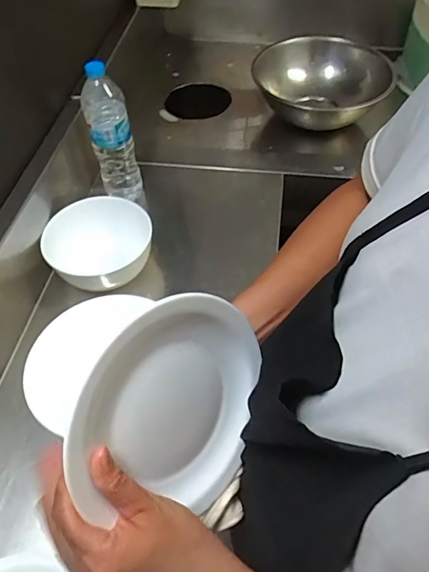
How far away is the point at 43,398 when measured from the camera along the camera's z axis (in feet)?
1.645

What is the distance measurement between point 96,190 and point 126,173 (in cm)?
11.7

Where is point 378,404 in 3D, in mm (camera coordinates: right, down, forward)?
(95, 69, 260)

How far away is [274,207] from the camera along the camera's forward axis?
37.26 inches

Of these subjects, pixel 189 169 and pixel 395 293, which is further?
pixel 189 169

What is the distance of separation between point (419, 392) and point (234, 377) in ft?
0.616

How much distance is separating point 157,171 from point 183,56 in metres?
0.642

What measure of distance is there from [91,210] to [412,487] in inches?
28.14

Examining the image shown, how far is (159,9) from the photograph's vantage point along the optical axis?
130.2 cm

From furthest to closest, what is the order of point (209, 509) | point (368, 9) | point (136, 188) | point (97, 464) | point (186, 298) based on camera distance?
point (368, 9) > point (136, 188) > point (209, 509) > point (186, 298) > point (97, 464)

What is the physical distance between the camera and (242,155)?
1076 mm

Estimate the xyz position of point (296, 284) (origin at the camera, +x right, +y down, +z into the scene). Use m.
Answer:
(0.085, -0.002, 0.468)

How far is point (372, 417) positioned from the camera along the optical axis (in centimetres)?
26.0

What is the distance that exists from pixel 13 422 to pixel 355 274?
56.5 cm

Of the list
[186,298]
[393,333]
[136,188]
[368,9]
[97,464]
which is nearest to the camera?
[393,333]

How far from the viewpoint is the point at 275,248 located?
867mm

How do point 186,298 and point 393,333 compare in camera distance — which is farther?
point 186,298

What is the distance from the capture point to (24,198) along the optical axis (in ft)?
2.411

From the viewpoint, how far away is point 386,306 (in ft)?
0.908

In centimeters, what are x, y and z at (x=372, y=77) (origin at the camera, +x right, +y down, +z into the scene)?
(38.4, -50.6, 109.1)

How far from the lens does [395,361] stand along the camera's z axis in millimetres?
258

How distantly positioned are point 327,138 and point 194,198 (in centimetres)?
40.2
